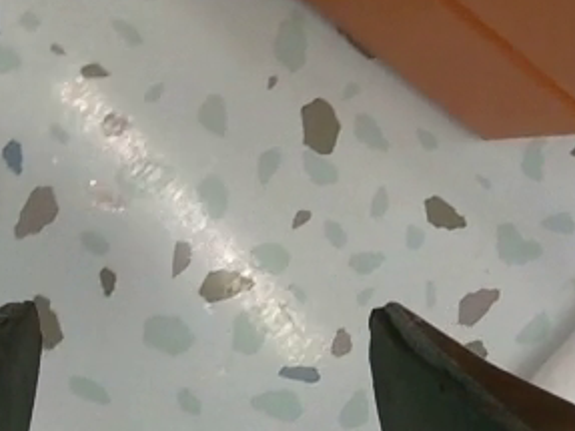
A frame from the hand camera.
Give the depth of the spot at x=325, y=129 relative to the camera. Answer in a sentence.

The spot at x=325, y=129 lies at roughly 12 inches from the camera.

Let me check the distance from the spot at x=325, y=129 to the spot at x=207, y=155. Answer in a sentence.

The spot at x=325, y=129 and the spot at x=207, y=155 sit about 2 inches from each other.

Give me the depth of the spot at x=361, y=287. Answer in a sentence.

The spot at x=361, y=287 sits 12 inches from the camera.

Of the spot at x=207, y=155 and the spot at x=411, y=339, which lies nearer to the camera? Answer in a sentence.

The spot at x=207, y=155 and the spot at x=411, y=339 differ in depth, and the closer of them is the spot at x=411, y=339.

Looking at this photo, what's the depth of the spot at x=239, y=237? Answer in a sentence.

The camera sees the spot at x=239, y=237 at a depth of 12 inches.

How much distance lies between the spot at x=271, y=347 and the spot at x=337, y=227, point to point? Answer in a sentence.

The Euclidean distance from the spot at x=271, y=347 to the spot at x=337, y=227 measures 2 inches.

Give the depth of the spot at x=337, y=227 relative to the camera. Answer in a sentence.

The spot at x=337, y=227 has a depth from the camera of 12 inches.

please estimate depth for the spot at x=271, y=347
Answer in a sentence.

From the viewpoint of this photo, the spot at x=271, y=347 is 12 inches away.

